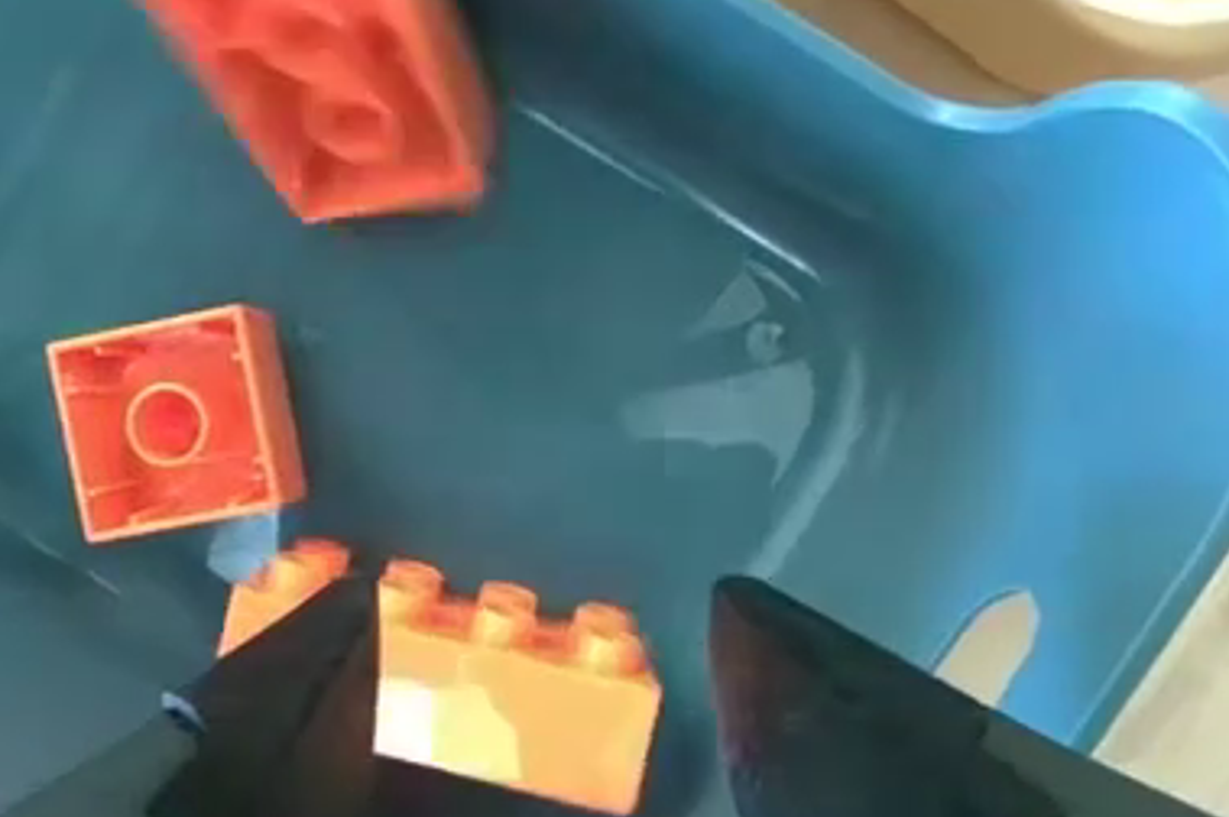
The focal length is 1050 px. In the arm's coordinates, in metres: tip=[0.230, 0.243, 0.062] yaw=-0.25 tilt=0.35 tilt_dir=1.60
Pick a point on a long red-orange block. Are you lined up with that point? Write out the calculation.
Long red-orange block: at (517, 695)
Going straight down, the gripper lands at: (567, 552)
Offset right in the image: about -0.007 m
Offset up in the image: about -0.017 m
Image right, in the arm's axes = (cos(yaw), sin(yaw)) = (cos(-0.25), sin(-0.25)) = (0.969, -0.247)
Image up, in the arm's axes = (-sin(yaw), cos(yaw)) = (0.247, 0.969)
Move = offset right * image right + offset up * image up = -0.007 * (0.969, -0.247) + (-0.017) * (0.247, 0.969) = (-0.011, -0.015) m
Goal = tip + move = (0.230, 0.243) + (-0.011, -0.015) = (0.219, 0.228) m
Length of the move = sqrt((-0.011)^2 + (-0.015)^2) = 0.019 m
Lined up (within 0.02 m)? 0.019 < 0.02, so yes
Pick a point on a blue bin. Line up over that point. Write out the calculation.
Blue bin: at (841, 335)
Going straight down, the gripper lands at: (567, 552)
Offset right in the image: about 0.046 m
Offset up in the image: about 0.037 m
Image right, in the arm's axes = (cos(yaw), sin(yaw)) = (cos(-0.25), sin(-0.25)) = (0.969, -0.247)
Image up, in the arm's axes = (-sin(yaw), cos(yaw)) = (0.247, 0.969)
Move = offset right * image right + offset up * image up = 0.046 * (0.969, -0.247) + 0.037 * (0.247, 0.969) = (0.054, 0.024) m
Goal = tip + move = (0.230, 0.243) + (0.054, 0.024) = (0.284, 0.267) m
Length of the move = sqrt(0.054^2 + 0.024^2) = 0.059 m
Lined up to begin with (within 0.02 m)? 0.059 >= 0.02, so no
